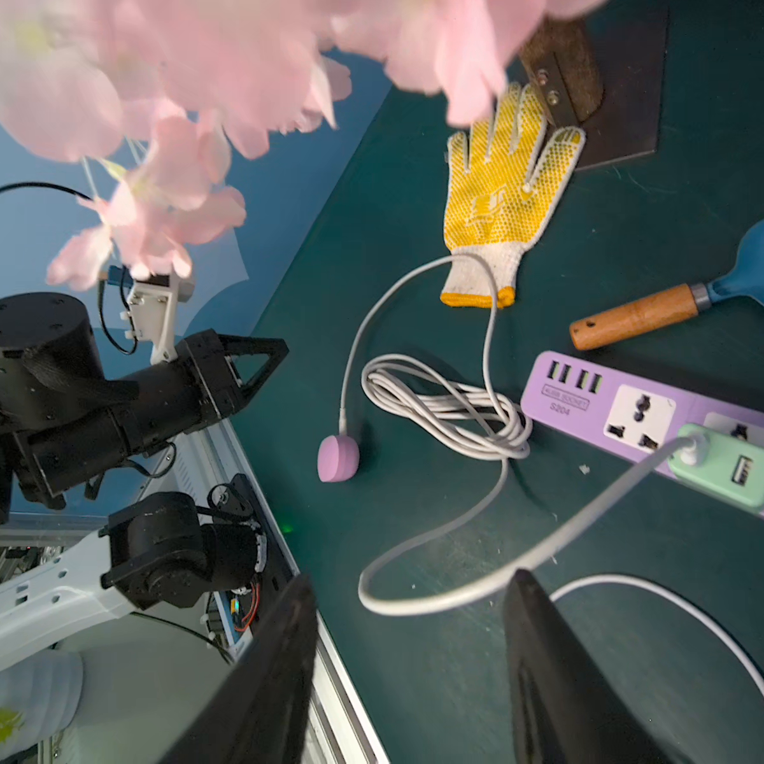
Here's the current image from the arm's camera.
Suppose the yellow glove leans over sideways onto the plug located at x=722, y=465. Which side of the yellow glove should be propped, left or right, camera's view?

right

Gust hitting the plug on its centre-facing side: would it move left or right in the photo?

right

If you reflected this image in a mirror held along its bottom edge, would the reflection show the wooden handle to the right or left of the yellow glove?

right

Sweeping left in the camera image, does the gripper travel toward or away from the wooden handle?

away from

If this photo were flipped upside down, would the yellow glove appear below the wooden handle?

yes

